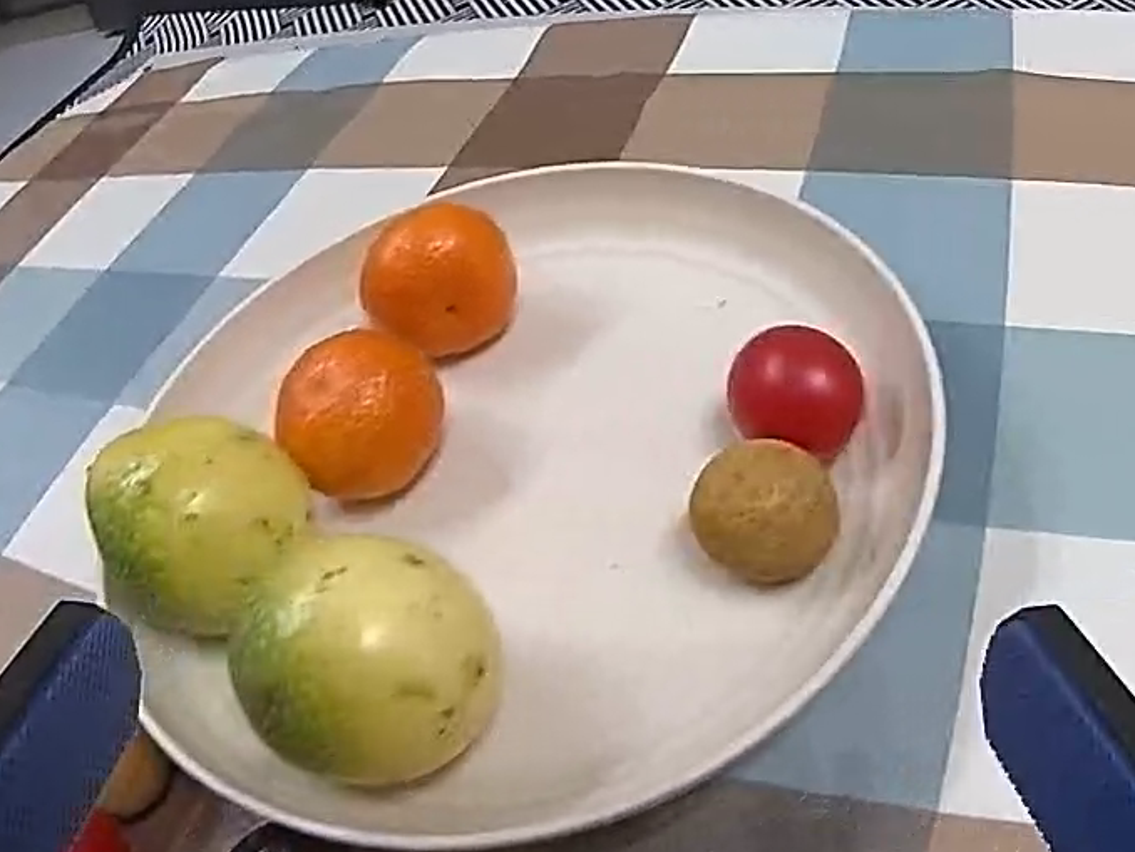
Ignore everything else; how wide is the brown fruit at (767,499)? Tell me briefly.
Answer: Maybe 3 cm.
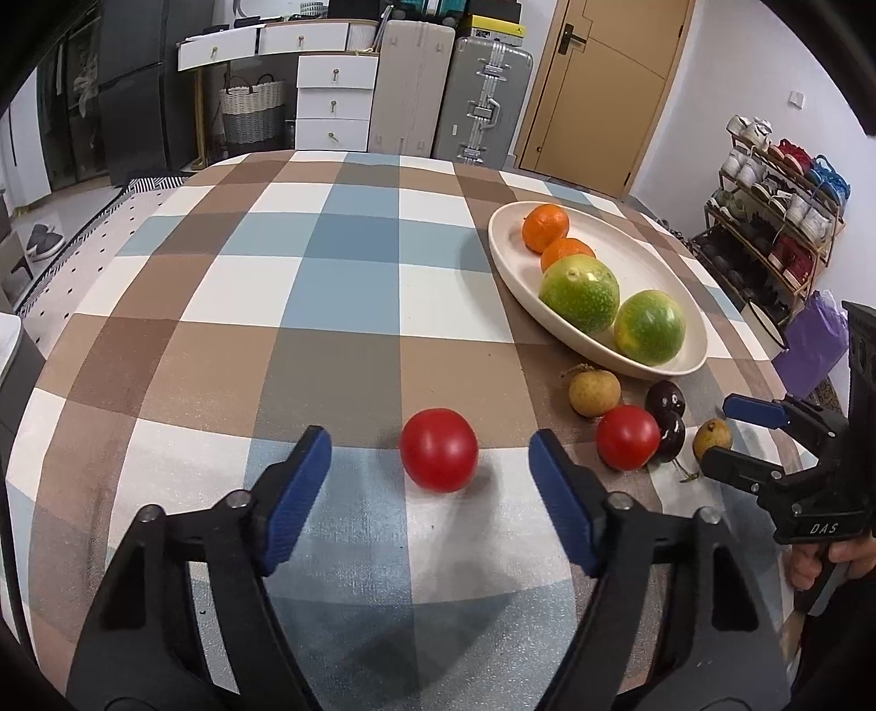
Ignore everything else; how wide is the red tomato at (436,445)? Tell me briefly.
Answer: Maybe 3 cm.
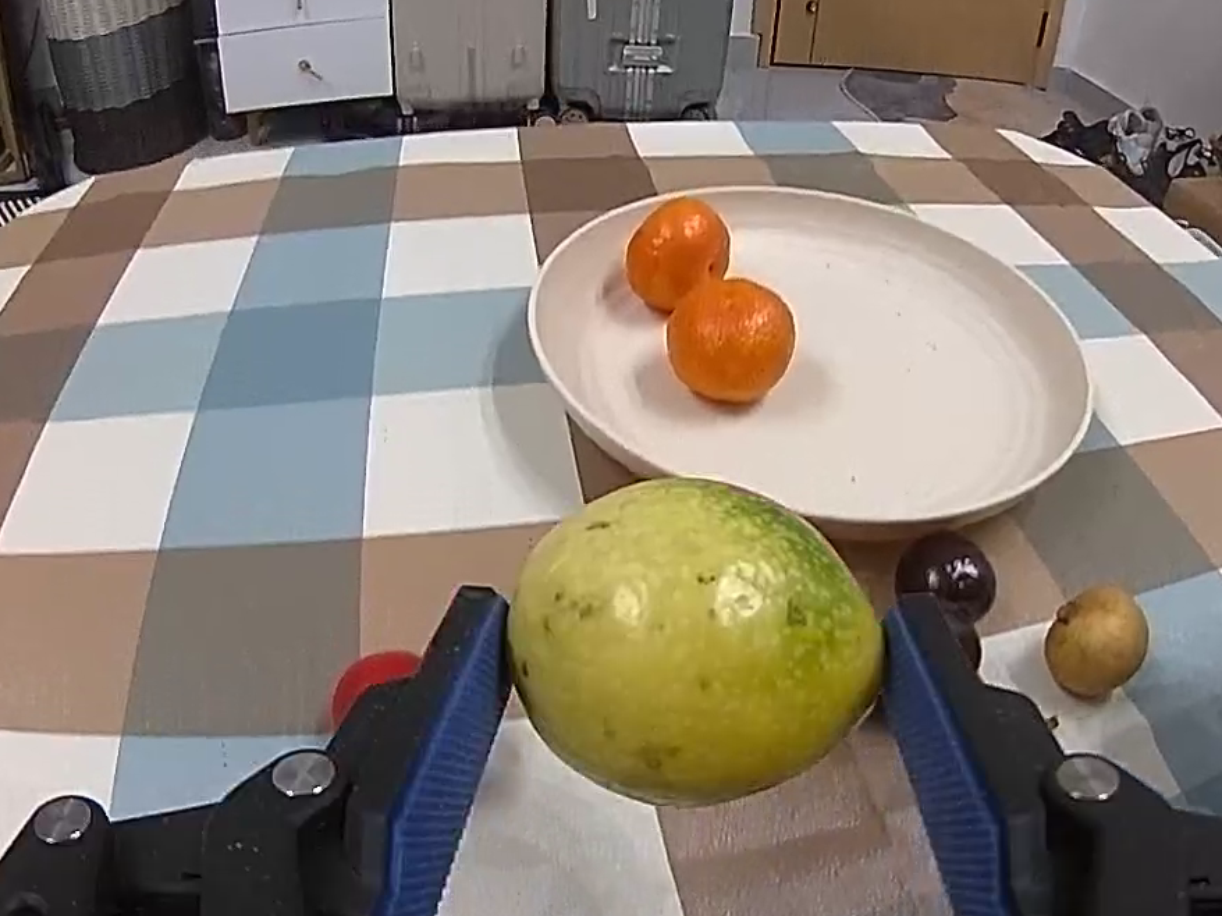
Ignore everything else; how wide is the large yellow-green fruit at (691,642)? Tell me briefly.
Answer: Maybe 5 cm.
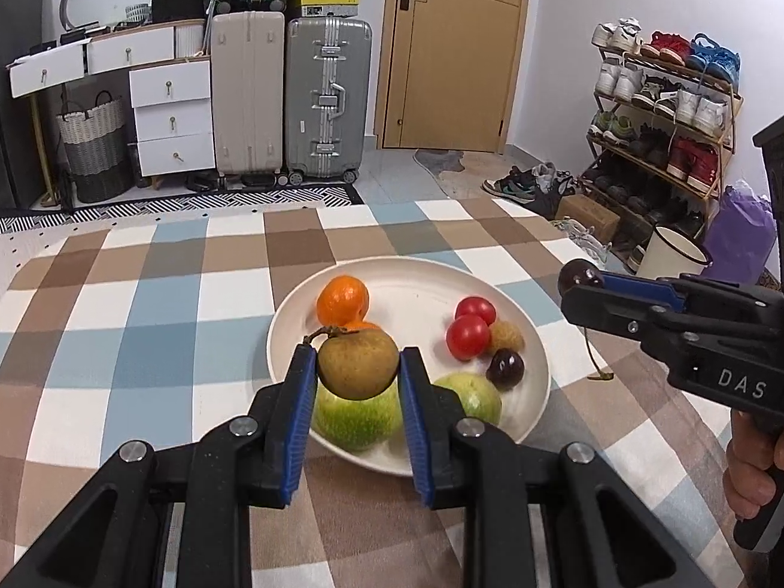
Ignore everything else; how wide is the tomato at (468,335)? Tell me briefly.
Answer: Maybe 3 cm.
